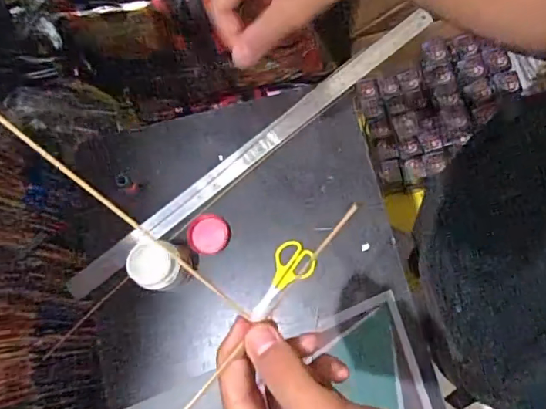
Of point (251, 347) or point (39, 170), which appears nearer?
point (251, 347)

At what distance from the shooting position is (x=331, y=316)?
63.1cm

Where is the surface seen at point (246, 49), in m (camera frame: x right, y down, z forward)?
(-0.019, -0.119, 0.377)

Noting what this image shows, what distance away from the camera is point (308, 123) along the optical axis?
687 millimetres

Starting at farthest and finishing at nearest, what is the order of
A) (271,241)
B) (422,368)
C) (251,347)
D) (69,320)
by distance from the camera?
1. (69,320)
2. (271,241)
3. (422,368)
4. (251,347)

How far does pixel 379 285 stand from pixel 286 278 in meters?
0.122

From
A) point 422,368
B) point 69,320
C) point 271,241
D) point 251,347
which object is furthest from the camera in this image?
point 69,320

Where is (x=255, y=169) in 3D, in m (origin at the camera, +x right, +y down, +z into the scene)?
(-0.022, -0.049, 0.682)

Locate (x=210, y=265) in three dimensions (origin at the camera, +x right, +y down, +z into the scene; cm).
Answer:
(-7.7, 7.9, 65.1)

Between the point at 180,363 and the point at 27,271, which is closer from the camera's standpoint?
the point at 180,363

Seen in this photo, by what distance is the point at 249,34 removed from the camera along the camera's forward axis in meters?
0.375

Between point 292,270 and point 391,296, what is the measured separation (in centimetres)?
13.4

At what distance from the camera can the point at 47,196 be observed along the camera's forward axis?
786mm

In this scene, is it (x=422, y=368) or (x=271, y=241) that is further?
(x=271, y=241)

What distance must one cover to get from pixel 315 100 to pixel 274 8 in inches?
13.40

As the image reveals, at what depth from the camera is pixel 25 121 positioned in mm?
775

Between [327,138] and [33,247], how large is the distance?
43.8 centimetres

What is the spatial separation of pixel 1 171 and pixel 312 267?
446mm

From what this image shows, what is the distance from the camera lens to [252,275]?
64.8 cm

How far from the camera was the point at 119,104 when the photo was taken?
107.6cm

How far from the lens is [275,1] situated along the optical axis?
13.73 inches

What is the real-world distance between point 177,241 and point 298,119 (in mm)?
233

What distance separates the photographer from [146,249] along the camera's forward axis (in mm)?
598
